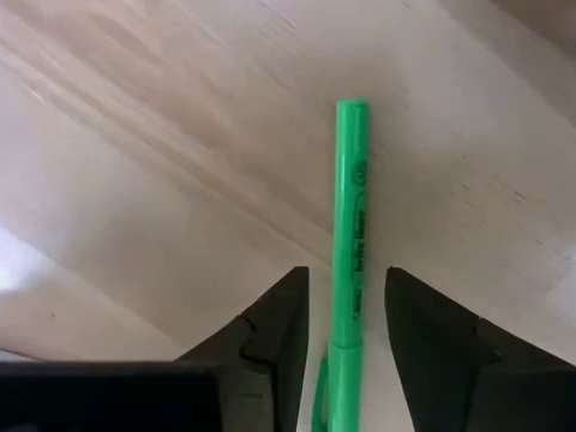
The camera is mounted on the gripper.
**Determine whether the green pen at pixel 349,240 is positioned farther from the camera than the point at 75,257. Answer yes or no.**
No.

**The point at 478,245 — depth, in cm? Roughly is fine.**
11 centimeters.

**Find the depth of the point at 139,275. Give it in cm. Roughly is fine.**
13 centimeters.

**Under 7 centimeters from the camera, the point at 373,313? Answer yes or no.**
No.

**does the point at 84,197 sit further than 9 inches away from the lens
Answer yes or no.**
No.

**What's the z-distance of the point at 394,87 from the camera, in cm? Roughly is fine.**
10 centimeters.

